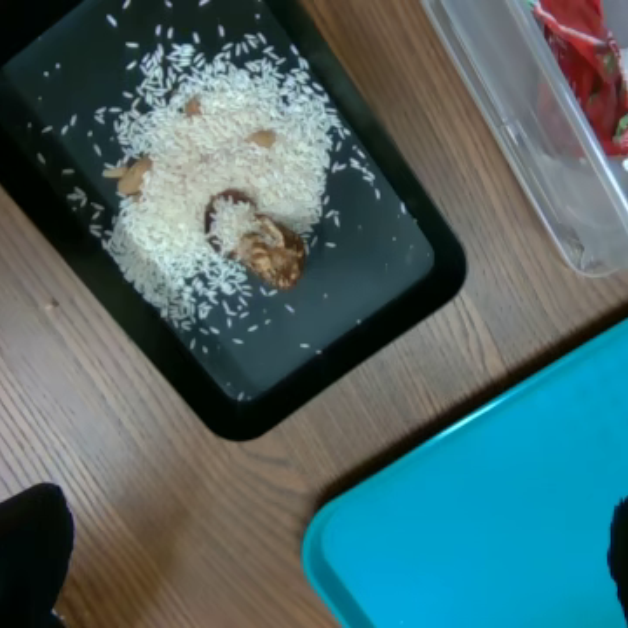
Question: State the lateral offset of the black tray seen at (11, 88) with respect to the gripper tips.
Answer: Left by 192 mm

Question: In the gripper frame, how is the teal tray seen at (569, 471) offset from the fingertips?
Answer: Right by 162 mm, down by 208 mm, forward by 245 mm

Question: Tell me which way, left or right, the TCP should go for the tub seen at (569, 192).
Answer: Right

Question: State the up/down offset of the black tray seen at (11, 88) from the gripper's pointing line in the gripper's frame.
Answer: Up by 48 mm

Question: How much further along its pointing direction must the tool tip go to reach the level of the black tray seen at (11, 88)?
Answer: 276 mm

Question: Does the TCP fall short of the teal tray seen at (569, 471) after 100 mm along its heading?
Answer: Yes

